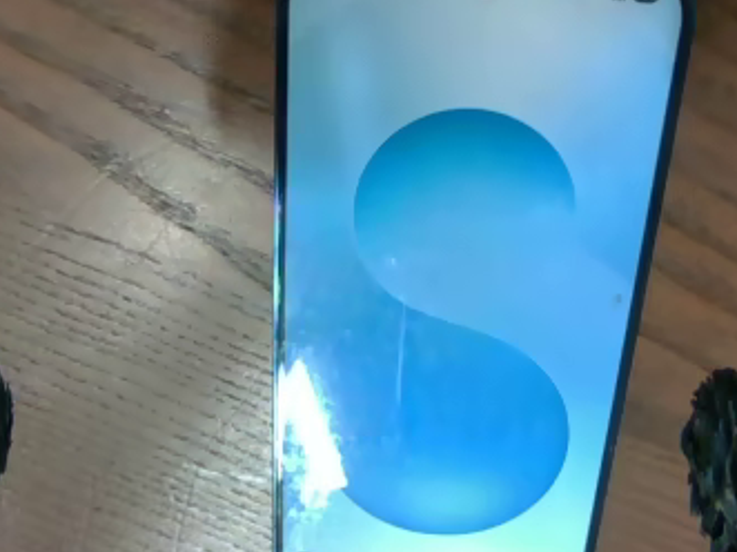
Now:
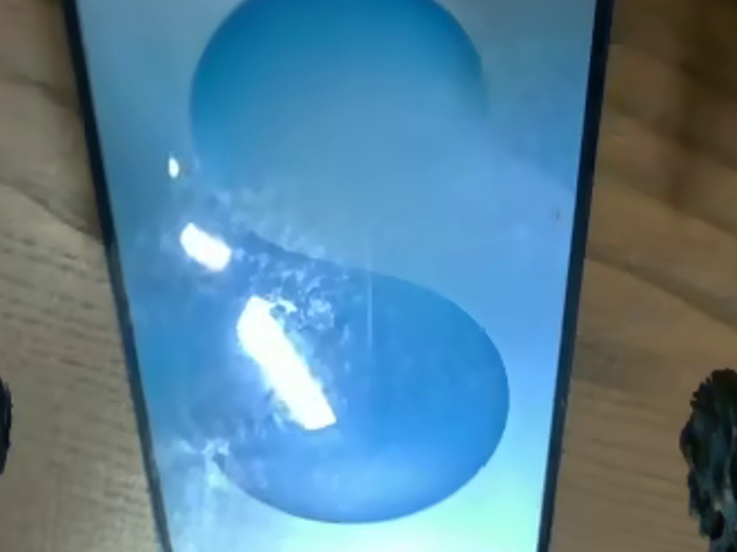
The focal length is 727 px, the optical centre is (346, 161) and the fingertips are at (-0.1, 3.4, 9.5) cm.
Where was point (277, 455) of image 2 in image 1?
[379, 469]
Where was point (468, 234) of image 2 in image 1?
[549, 309]
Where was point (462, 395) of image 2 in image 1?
[530, 436]
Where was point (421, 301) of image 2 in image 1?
[508, 356]
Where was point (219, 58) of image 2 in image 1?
[382, 163]
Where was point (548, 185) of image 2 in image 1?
[612, 278]
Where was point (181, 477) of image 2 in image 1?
[301, 482]
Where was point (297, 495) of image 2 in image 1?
[391, 506]
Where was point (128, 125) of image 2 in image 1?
[308, 205]
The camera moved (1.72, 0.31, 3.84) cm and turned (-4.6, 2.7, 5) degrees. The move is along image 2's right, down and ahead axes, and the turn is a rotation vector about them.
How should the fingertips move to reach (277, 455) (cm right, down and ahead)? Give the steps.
In image 1: (379, 469)
Lens distortion: small
Corrected for the turn = (379, 469) rotated by (4.6, -2.7, -5) degrees = (368, 399)
Parallax in x = 368 - 277 = 91 px
Pixels from centre = 368 - 346 = 22 px
Depth = (focal length * move right - pixels from centre * move ahead) / parallax = (727 * 1.72 - 22 * 3.84) / 91 = (1250.44 - 84.48) / 91 = 1165.96 / 91 = 12.8 cm
Right of the camera = (x - centre x) * depth / focal length = (277 - 346) * 12.8 / 727 = -1.2 cm
Down from the camera = (y - centre y) * depth / focal length = (455 - 161) * 12.8 / 727 = 5.2 cm
From the fingertips = (right, down, depth) - fingertips = (-1.2, 5.2, 12.8) - (-0.1, 3.4, 9.5) = (-1.1, 1.8, 3.3) cm
Between the fingers? no
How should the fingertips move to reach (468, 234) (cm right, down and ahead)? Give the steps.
In image 1: (549, 309)
Lens distortion: small
Corrected for the turn = (549, 309) rotated by (4.6, -2.7, -5) degrees = (520, 231)
Parallax in x = 520 - 468 = 52 px
Pixels from centre = 520 - 346 = 174 px
Depth = (focal length * move right - pixels from centre * move ahead) / parallax = (727 * 1.72 - 174 * 3.84) / 52 = (1250.44 - 668.16) / 52 = 582.28 / 52 = 11.2 cm
Right of the camera = (x - centre x) * depth / focal length = (468 - 346) * 11.2 / 727 = 1.9 cm
Down from the camera = (y - centre y) * depth / focal length = (234 - 161) * 11.2 / 727 = 1.1 cm
From the fingertips = (right, down, depth) - fingertips = (1.9, 1.1, 11.2) - (-0.1, 3.4, 9.5) = (2.0, -2.3, 1.7) cm
Between the fingers? no
